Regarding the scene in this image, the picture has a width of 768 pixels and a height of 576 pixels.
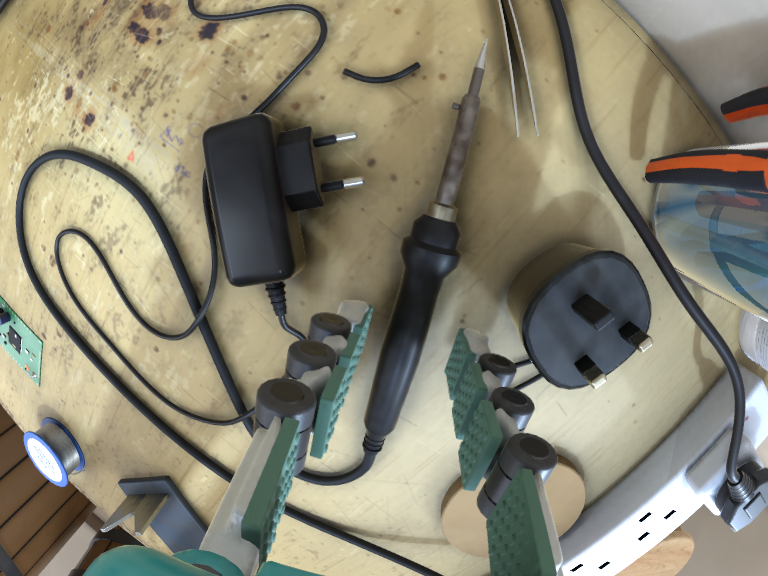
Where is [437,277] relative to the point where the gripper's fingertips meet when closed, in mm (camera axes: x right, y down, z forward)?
(12, -32, 5)

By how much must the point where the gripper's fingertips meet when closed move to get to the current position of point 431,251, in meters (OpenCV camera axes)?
(0.008, -0.041, -0.002)

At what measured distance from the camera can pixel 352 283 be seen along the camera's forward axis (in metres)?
0.176

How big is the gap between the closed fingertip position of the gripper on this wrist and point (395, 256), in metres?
0.049

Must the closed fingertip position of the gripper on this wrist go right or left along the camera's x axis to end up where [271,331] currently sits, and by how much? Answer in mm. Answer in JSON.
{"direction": "left", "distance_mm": 65}

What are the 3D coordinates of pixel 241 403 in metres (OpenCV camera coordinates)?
(-0.077, 0.062, 0.193)

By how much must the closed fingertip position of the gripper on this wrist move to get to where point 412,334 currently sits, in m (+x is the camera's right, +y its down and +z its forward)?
(0.002, -0.009, 0.013)

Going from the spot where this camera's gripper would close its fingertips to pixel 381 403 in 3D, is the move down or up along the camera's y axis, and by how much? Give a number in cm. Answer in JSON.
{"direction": "down", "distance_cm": 2.5}

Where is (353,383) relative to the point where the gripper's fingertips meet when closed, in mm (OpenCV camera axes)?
(-25, 20, 43)

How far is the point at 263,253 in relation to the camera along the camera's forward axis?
0.148 meters

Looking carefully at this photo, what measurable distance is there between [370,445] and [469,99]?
16.4 cm

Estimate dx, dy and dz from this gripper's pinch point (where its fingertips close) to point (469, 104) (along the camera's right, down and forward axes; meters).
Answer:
(0.023, -0.098, -0.012)

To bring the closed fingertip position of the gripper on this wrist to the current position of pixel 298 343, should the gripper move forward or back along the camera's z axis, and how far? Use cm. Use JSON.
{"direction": "back", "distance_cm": 3.2}

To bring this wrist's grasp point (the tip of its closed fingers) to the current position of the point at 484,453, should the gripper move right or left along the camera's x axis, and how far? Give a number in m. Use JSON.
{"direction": "right", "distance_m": 0.017}

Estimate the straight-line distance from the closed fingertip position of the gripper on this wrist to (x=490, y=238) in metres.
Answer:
0.065

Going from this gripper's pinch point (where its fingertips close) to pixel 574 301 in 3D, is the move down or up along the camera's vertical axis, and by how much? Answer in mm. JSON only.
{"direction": "up", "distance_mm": 23}

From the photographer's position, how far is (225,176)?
14.1 cm

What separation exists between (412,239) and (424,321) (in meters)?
0.034

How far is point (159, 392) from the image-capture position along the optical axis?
202 millimetres
